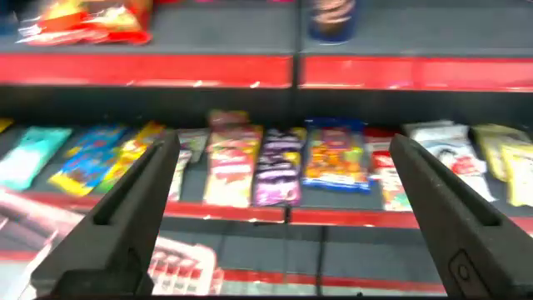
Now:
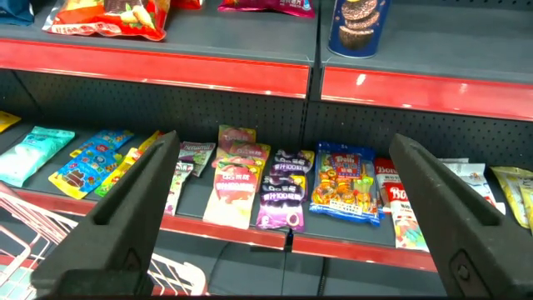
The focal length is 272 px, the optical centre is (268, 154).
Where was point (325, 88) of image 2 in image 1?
[308, 76]
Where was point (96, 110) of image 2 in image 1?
[87, 106]
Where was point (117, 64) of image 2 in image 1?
[106, 69]
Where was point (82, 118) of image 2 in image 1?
[75, 115]
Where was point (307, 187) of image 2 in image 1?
[301, 163]
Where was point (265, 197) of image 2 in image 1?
[261, 175]
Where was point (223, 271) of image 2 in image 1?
[230, 246]
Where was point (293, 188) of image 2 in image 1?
[287, 165]
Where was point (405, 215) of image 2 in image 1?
[394, 180]
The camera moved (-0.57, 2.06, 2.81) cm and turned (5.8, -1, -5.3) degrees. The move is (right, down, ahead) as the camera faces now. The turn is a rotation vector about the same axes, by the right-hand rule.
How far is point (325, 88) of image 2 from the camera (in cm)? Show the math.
Same point in image 1: (308, 76)
Lens distortion: small
Corrected for the turn = (308, 76) rotated by (-5.8, 1, 5.3) degrees = (318, 109)
Disparity in y = 109 − 88 = 21 px
Pixels from centre = 109 − 154 = -45 px
Depth = (focal length × move down − pixels from centre × move ahead) / disparity = (272 × 2.06 − (-45) × 2.81) / 21 = (560.32 − (-126.45)) / 21 = 686.77 / 21 = 32.7 cm
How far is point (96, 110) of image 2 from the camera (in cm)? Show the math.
Same point in image 1: (87, 106)
Lens distortion: small
Corrected for the turn = (87, 106) rotated by (-5.8, 1, 5.3) degrees = (100, 119)
Disparity in y = 119 − 110 = 9 px, too small to triangulate
Depth ≈ 80.7 cm
